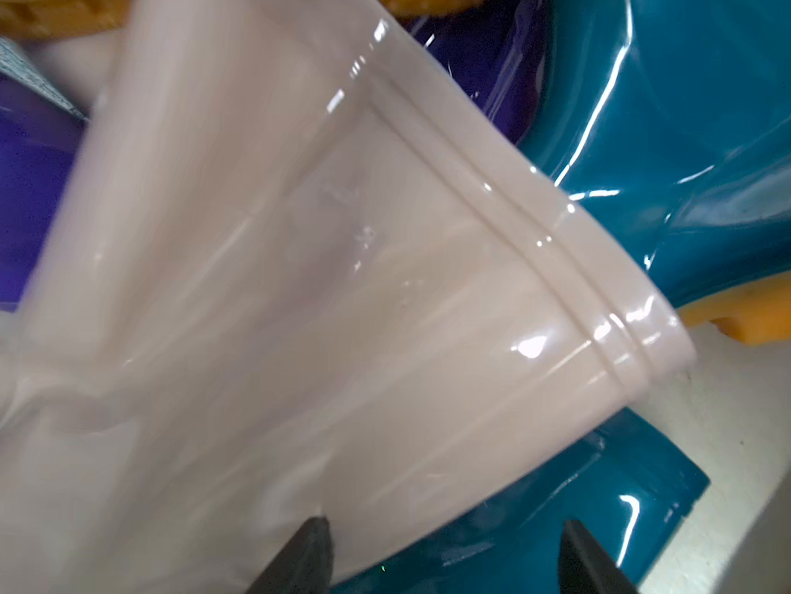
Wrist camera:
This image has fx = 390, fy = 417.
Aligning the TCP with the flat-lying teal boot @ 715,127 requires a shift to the right.
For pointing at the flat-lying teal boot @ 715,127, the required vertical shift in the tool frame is up.
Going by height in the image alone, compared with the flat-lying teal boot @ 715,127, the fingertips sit lower.
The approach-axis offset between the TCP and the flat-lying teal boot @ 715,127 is 6 cm.
